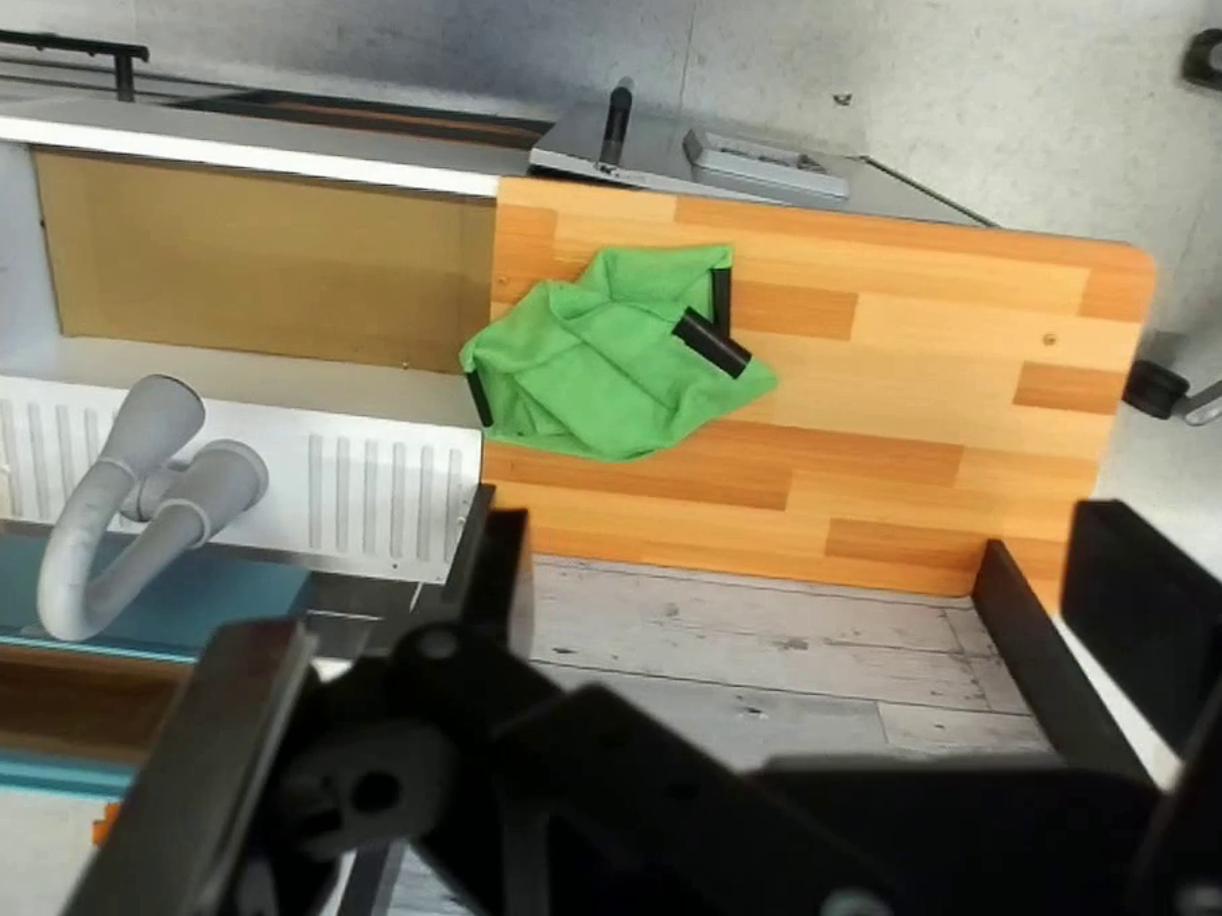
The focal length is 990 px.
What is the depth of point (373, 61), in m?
1.079
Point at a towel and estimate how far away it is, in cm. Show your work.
Location: (602, 357)
Edge pixels: (583, 271), (647, 455)
Size in the image = √((647 − 583)² + (455 − 271)²) = 195 px
Actual size ≈ 11.4 cm
Depth = focal length × actual size ÷ size in the image = 990 × 11.4 ÷ 195 = 57.9 cm
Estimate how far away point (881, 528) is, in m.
0.631
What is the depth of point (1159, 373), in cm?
113.4
